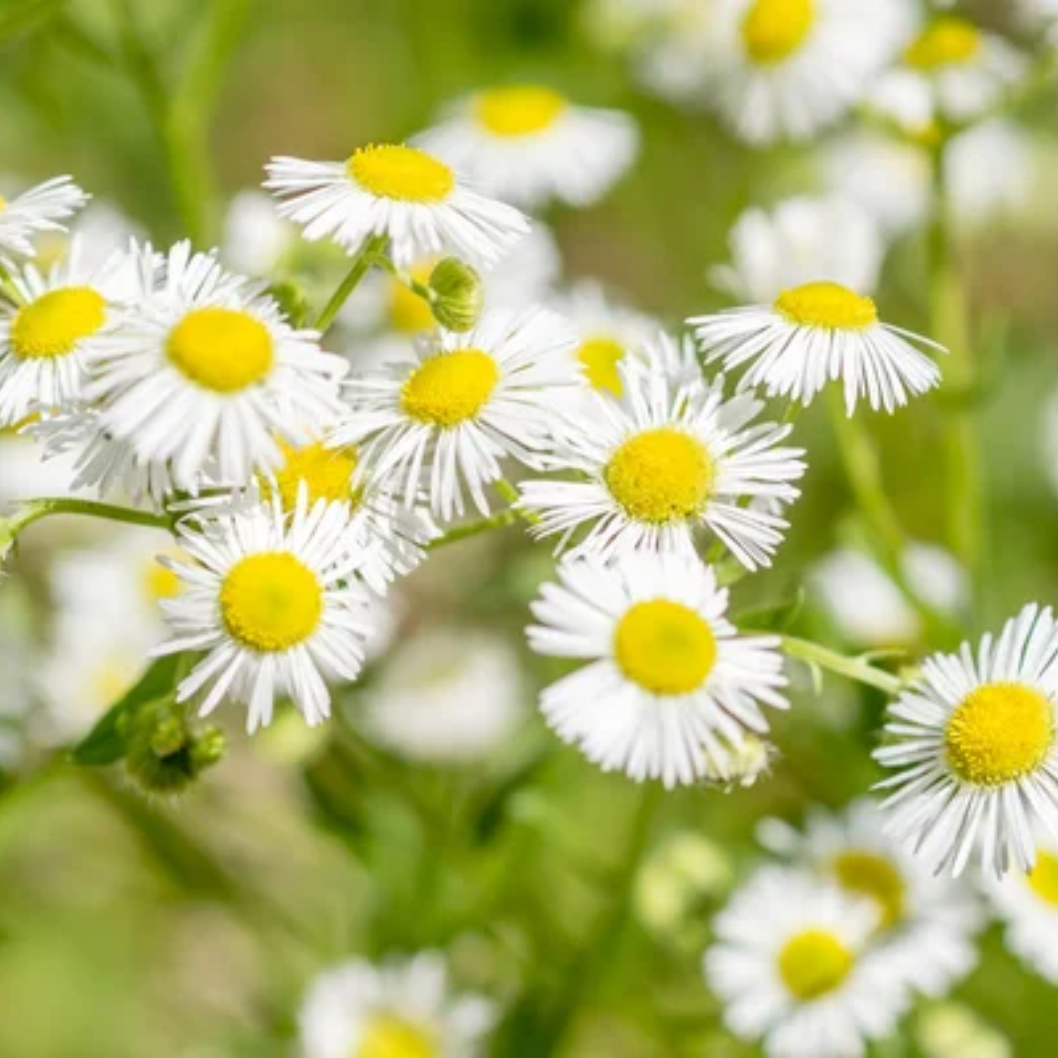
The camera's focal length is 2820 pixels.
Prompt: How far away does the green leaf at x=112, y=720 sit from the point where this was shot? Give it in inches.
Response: ~7.7 in

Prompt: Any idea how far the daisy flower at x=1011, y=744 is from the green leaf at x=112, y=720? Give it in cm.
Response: ~6.1 cm

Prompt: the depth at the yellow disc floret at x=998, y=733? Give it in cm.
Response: ~18.5 cm

